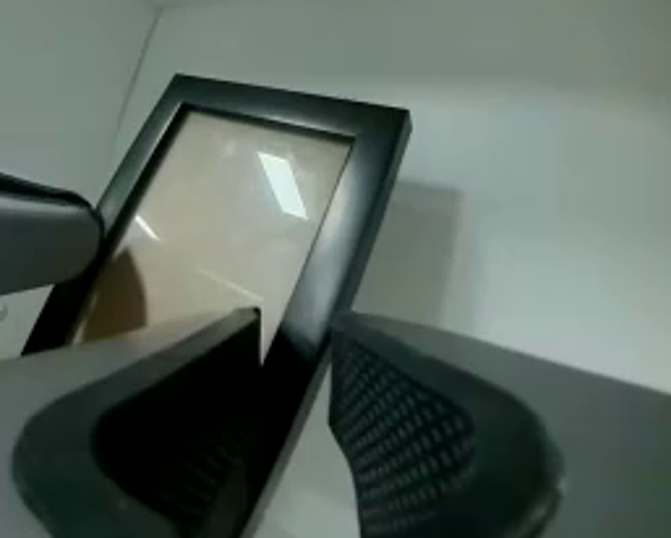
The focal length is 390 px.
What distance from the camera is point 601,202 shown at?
147 mm

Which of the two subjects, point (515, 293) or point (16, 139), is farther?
point (16, 139)

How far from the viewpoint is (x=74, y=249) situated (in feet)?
0.409

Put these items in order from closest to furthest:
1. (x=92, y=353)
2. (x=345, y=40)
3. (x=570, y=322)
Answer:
(x=92, y=353), (x=570, y=322), (x=345, y=40)

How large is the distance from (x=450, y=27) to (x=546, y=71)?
0.053 meters

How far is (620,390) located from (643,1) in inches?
6.83

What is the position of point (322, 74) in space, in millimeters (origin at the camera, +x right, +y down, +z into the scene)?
(-6, -105, 197)

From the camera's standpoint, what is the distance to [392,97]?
0.596 feet

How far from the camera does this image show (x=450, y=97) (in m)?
0.170

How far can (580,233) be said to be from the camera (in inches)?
5.95

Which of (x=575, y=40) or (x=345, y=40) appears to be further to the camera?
(x=345, y=40)

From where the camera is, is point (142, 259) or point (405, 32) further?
point (405, 32)

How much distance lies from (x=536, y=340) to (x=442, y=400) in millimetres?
104

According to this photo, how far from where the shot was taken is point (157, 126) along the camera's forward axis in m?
0.139

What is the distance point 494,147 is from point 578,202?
0.138 ft

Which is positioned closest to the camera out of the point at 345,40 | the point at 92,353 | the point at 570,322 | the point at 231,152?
the point at 92,353

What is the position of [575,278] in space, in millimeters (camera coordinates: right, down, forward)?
(96, 9, 153)

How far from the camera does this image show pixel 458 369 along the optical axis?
0.275 feet

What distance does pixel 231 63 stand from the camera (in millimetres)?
226

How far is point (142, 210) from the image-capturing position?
5.57 inches

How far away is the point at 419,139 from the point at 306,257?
0.088 m

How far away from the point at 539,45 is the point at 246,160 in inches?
5.57

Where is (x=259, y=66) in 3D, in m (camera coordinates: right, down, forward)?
(-0.046, -0.121, 0.216)
